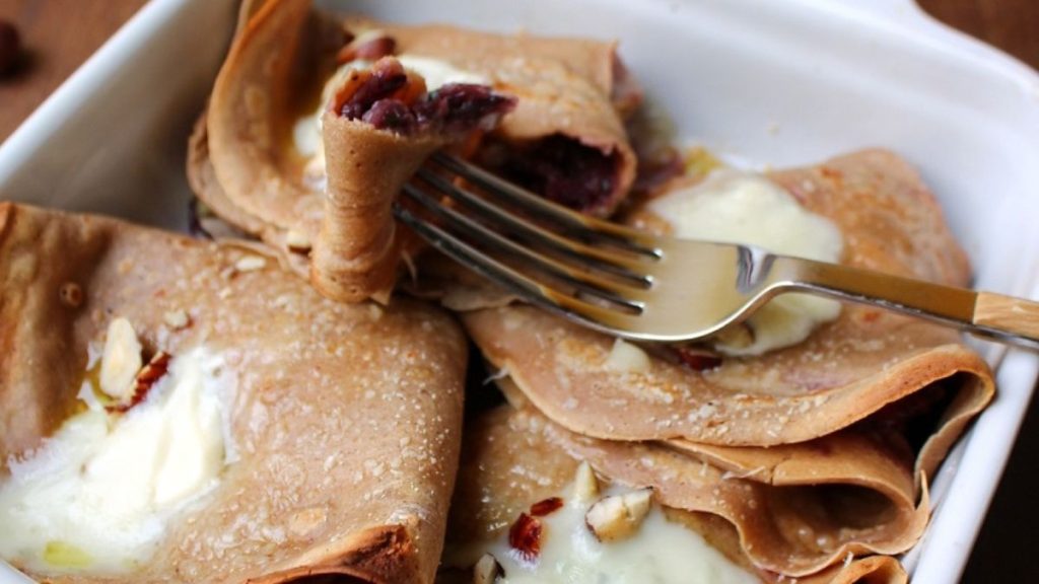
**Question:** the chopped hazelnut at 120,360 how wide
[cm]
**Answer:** It measures about 0.7 centimeters.

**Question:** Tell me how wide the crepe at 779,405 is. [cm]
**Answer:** Probably around 7.4 centimeters.

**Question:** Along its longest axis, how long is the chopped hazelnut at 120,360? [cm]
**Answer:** 1.4 centimeters or so.

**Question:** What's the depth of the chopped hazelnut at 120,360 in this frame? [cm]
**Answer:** Roughly 27.4 centimeters.

